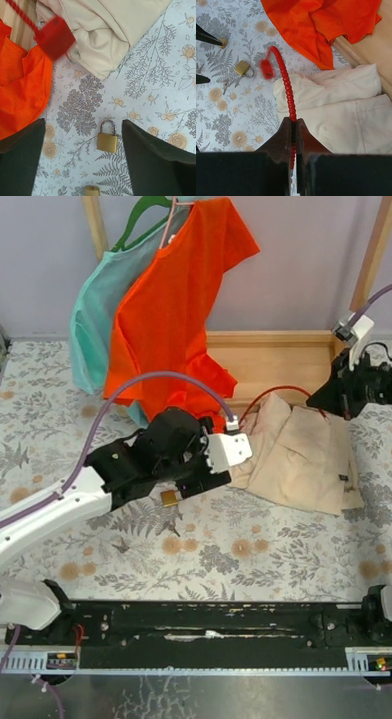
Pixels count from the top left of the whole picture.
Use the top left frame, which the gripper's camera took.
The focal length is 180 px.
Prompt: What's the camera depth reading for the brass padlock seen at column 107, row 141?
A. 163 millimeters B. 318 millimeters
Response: B. 318 millimeters

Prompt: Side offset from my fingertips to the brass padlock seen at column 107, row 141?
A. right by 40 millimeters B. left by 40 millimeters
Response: A. right by 40 millimeters

